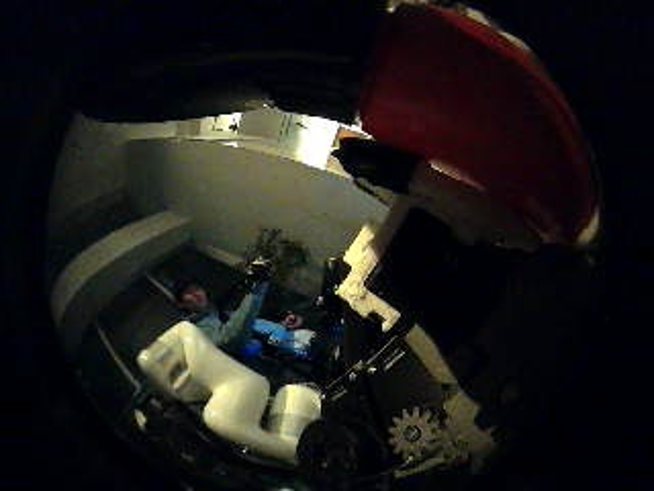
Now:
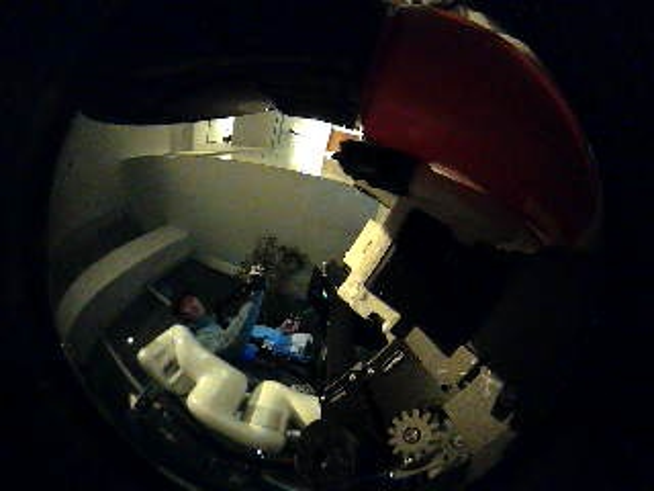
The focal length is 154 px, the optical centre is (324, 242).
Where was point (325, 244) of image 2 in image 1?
[328, 238]
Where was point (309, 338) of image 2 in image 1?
[313, 335]
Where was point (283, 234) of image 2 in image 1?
[286, 226]
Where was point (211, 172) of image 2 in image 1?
[215, 159]
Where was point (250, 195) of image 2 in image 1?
[255, 184]
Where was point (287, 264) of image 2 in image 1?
[288, 258]
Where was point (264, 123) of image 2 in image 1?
[271, 115]
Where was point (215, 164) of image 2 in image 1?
[220, 151]
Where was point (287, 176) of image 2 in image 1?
[292, 167]
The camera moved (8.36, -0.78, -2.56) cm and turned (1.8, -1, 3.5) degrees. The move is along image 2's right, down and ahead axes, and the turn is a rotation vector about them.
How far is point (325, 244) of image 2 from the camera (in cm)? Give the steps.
In image 1: (328, 238)
Lens distortion: small
Corrected for the turn = (328, 238) rotated by (-1.8, 1, -3.5) degrees = (331, 243)
Shift in x = 331 − 325 = 6 px, too small to triangulate
Estimated depth ≈ 203.6 cm
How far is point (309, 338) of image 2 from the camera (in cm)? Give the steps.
In image 1: (313, 335)
Lens distortion: too large to triangulate
Estimated depth ≈ 93.7 cm
